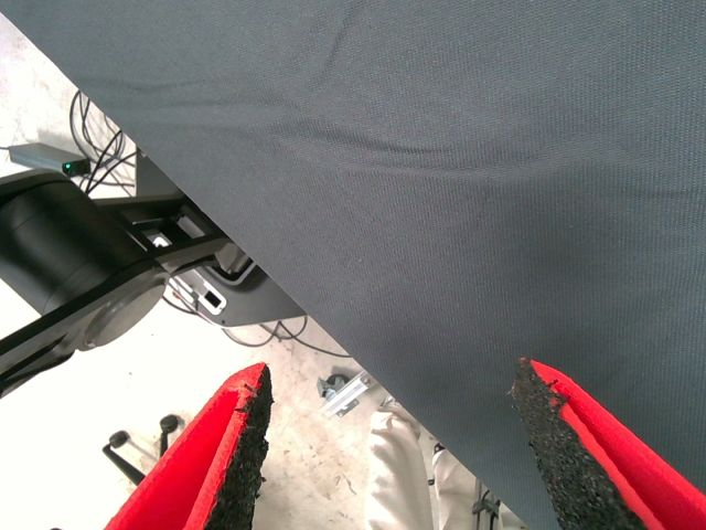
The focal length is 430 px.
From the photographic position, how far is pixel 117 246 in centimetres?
45.8

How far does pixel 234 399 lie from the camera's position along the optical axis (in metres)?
0.082

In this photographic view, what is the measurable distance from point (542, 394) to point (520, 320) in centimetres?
8.5

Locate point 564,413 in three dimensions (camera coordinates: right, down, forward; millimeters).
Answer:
(38, 26, 77)

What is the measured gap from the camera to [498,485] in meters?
0.198

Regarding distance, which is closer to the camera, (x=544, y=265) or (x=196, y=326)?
(x=544, y=265)

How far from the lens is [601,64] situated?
127mm

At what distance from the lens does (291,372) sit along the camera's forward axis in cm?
146.9

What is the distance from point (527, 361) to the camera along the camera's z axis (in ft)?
0.307

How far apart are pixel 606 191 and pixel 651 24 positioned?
4.8cm

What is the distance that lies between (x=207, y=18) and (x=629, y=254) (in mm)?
174

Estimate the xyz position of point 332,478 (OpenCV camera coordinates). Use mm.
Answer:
(-84, 781, 1609)

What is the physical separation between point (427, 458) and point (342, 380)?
1.190ft

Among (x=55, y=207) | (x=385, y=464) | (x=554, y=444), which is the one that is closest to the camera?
(x=554, y=444)

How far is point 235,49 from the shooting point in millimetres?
159

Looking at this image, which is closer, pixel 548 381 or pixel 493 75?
pixel 548 381

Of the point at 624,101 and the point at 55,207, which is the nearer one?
the point at 624,101

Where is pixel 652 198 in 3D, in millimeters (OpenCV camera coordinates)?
(96, -24, 136)

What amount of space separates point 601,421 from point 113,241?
1.626 ft

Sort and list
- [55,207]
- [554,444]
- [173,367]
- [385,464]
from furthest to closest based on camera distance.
[173,367] → [385,464] → [55,207] → [554,444]

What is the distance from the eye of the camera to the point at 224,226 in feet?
0.621

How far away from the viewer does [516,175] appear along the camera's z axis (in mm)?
146

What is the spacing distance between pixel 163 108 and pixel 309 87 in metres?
0.066
